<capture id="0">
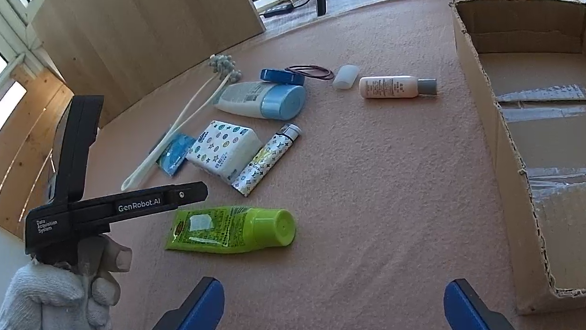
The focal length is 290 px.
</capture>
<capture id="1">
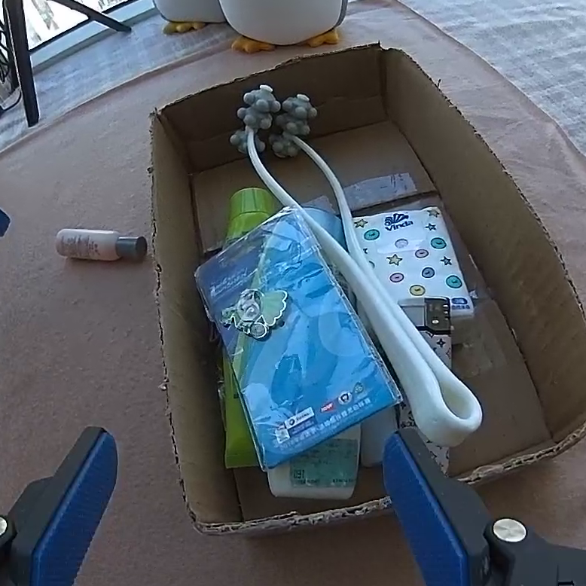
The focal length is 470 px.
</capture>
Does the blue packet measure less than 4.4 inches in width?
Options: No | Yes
Yes
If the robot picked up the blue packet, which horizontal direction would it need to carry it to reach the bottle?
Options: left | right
left
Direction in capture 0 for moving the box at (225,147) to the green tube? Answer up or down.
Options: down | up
down
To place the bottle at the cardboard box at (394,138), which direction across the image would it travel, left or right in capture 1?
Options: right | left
right
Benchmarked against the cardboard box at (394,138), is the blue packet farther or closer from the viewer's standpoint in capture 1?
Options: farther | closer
closer
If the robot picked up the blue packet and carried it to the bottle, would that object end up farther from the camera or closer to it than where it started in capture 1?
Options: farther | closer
farther
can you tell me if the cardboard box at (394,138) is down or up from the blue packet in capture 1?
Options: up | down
up
